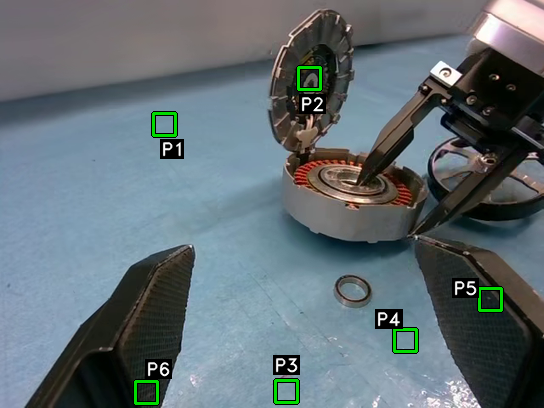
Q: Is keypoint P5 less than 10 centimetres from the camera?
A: Yes.
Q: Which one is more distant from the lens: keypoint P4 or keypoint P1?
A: keypoint P1
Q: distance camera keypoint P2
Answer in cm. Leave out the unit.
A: 21.6
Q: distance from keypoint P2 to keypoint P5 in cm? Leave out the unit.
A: 18.2
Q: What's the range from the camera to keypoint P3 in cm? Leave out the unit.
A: 14.5
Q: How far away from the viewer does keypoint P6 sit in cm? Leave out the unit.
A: 7.0
